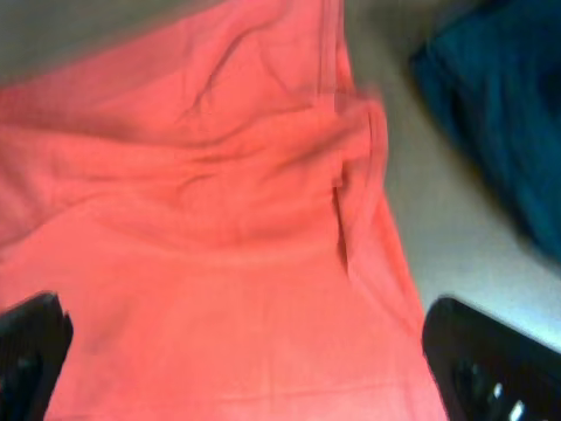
To center on the navy garment @ (518,70), the arm must translate right.
Looking down the gripper's axis, the fingertips are behind the navy garment @ (518,70) by 195 mm.
